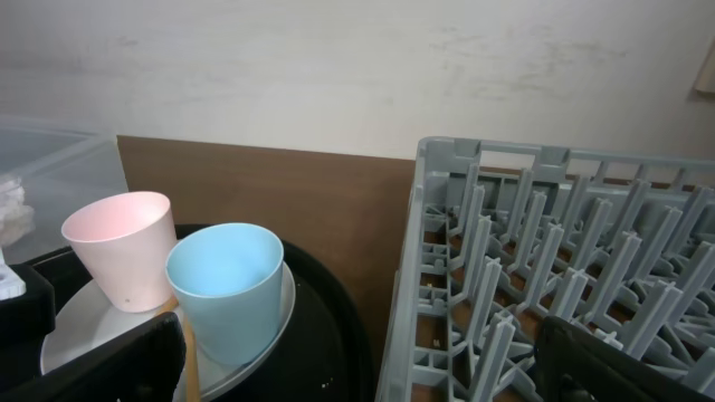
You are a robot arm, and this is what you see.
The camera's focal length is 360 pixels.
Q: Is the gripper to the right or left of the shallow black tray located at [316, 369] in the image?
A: Right.
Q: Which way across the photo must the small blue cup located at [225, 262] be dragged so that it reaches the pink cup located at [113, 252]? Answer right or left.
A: Left.
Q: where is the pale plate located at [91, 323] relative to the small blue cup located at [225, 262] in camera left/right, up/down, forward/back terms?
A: Left by 116 millimeters, down by 52 millimeters, forward by 15 millimeters.
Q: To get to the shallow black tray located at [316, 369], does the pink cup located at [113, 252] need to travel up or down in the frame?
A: Down.
